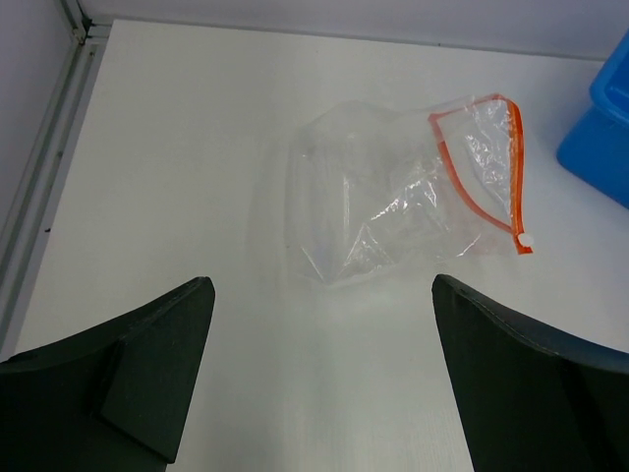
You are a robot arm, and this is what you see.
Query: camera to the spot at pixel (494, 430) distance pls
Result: The camera's distance to the spot at pixel (494, 430) comes out to 0.095 m.
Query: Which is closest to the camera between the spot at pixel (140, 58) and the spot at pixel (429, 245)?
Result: Measured from the camera, the closer of the spot at pixel (140, 58) and the spot at pixel (429, 245) is the spot at pixel (429, 245).
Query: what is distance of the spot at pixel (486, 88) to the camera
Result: The distance from the camera to the spot at pixel (486, 88) is 0.644 m.
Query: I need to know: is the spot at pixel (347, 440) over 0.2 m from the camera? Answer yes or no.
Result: Yes
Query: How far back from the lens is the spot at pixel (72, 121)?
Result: Along the camera's viewing axis, the spot at pixel (72, 121) is 0.512 m out.
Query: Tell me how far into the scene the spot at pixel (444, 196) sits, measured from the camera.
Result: The camera sees the spot at pixel (444, 196) at a depth of 0.523 m.
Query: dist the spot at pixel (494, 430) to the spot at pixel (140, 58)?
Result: Measured point to point, the spot at pixel (494, 430) and the spot at pixel (140, 58) are 0.657 m apart.
